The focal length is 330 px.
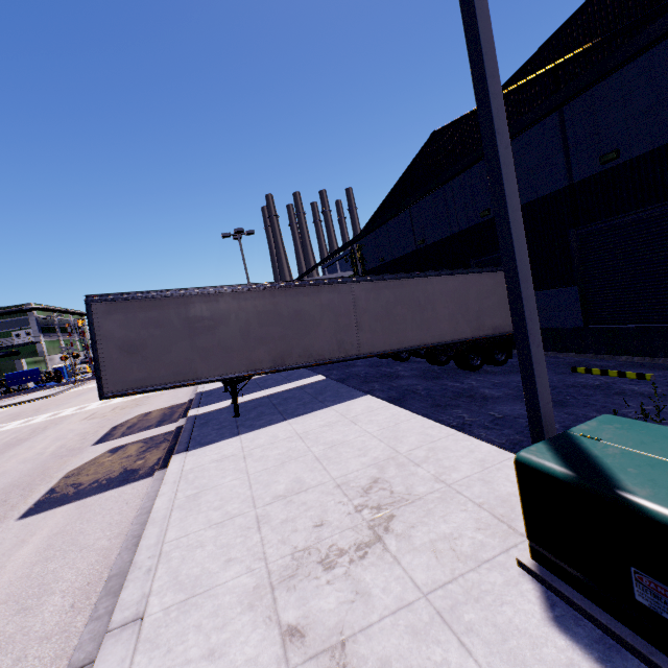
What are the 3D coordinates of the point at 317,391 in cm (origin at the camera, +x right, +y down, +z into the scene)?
(-56, 199, 1148)

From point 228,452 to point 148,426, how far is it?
699cm

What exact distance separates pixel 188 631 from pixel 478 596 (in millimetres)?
2651

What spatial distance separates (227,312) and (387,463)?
6769 mm

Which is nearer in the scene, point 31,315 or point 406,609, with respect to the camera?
point 406,609

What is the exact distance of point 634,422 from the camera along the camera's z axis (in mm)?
3086

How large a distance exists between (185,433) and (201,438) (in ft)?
3.47

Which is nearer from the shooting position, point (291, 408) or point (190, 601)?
point (190, 601)

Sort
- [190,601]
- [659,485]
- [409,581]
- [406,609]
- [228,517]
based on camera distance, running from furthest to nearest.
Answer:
[228,517], [190,601], [409,581], [406,609], [659,485]

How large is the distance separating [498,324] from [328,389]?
7498 millimetres

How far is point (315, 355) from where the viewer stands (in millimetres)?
11000

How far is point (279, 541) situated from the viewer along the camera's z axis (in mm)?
4113

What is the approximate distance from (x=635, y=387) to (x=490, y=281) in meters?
6.03

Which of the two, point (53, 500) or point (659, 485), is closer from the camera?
point (659, 485)

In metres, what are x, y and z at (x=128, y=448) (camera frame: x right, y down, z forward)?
(-6.33, 3.53, 10.30)

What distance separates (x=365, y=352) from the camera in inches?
456

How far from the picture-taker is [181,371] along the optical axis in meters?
9.68

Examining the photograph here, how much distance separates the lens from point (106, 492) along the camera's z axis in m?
7.33

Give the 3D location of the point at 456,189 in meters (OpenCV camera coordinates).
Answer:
(5.99, -7.06, 16.31)

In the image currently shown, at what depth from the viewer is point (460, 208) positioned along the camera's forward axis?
16328 millimetres

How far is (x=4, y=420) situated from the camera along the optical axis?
23062 millimetres

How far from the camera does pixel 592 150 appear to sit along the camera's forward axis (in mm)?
10648

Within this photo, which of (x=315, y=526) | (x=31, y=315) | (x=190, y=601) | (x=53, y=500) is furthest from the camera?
(x=31, y=315)
